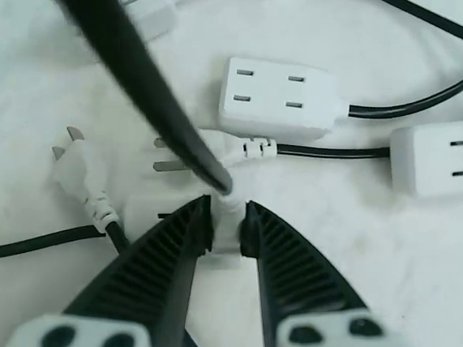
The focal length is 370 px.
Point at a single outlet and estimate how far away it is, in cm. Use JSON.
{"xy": [443, 160], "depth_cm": 15.4}
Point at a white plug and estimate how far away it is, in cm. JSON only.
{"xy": [223, 231], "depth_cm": 13.2}
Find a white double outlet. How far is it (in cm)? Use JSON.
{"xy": [277, 99], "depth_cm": 16.1}
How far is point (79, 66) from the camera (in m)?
0.18
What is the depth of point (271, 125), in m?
0.16
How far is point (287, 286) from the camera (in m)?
0.09
